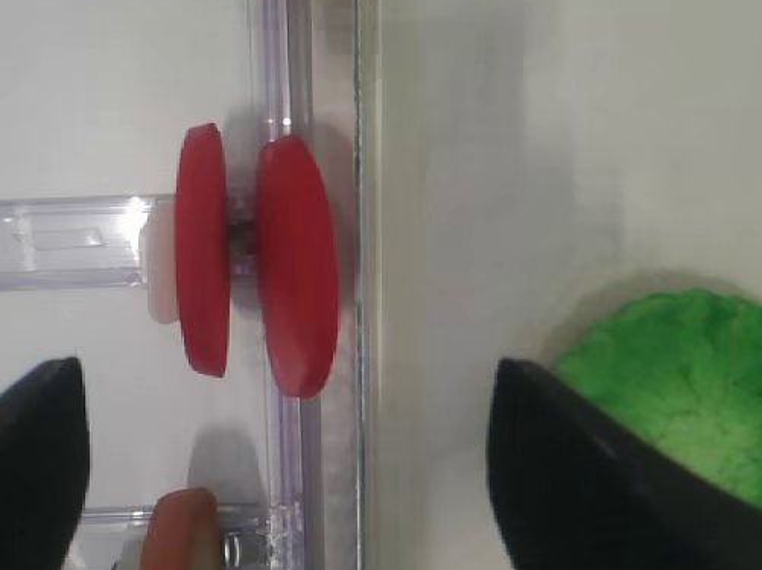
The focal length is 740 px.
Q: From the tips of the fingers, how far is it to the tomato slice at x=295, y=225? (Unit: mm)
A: I estimate 91 millimeters.
